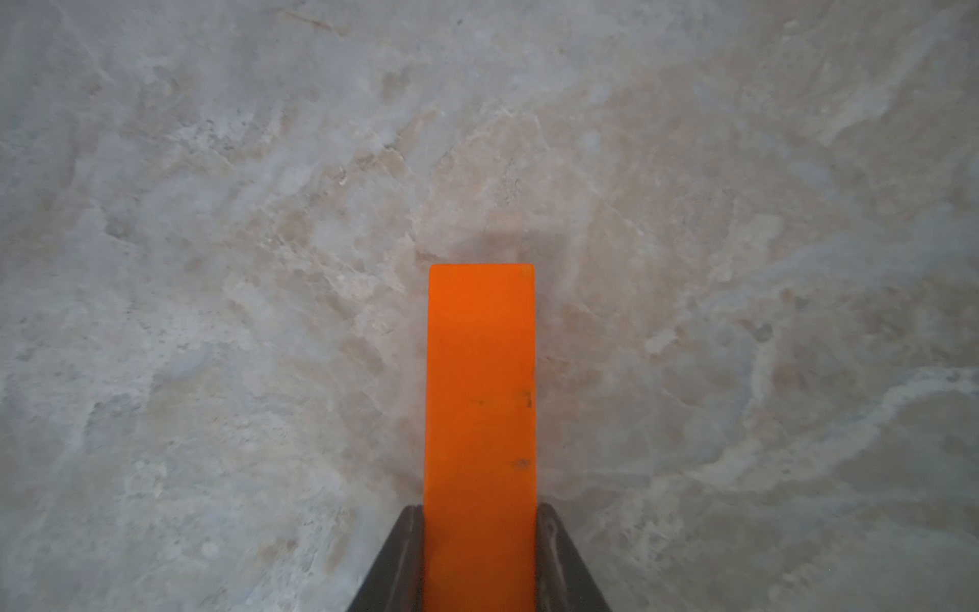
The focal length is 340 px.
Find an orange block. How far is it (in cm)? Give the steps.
Position in the image: (481, 447)
Edges: (425, 437), (534, 438)
Span in the image = √((534 − 425)² + (438 − 437)²) = 109 px
Actual span ≈ 3.1 cm
Distance = focal length × actual span ÷ span in the image = 340 × 3.1 ÷ 109 = 9.7 cm
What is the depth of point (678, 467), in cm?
10.5
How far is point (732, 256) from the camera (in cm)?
11.3
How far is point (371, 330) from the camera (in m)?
0.117
